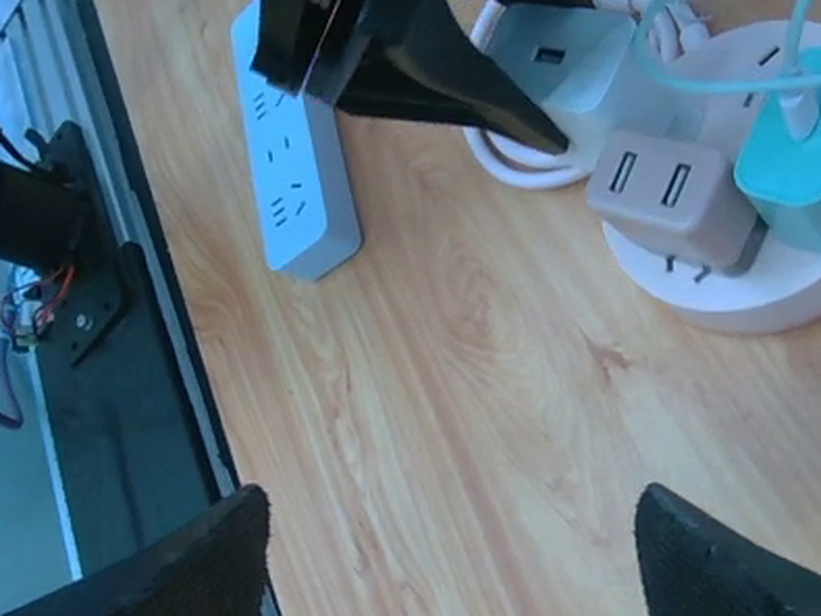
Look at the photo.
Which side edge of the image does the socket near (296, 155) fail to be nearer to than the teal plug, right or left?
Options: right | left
right
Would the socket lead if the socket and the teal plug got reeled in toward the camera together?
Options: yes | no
no
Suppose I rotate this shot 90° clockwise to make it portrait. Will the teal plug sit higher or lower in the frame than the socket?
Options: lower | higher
lower
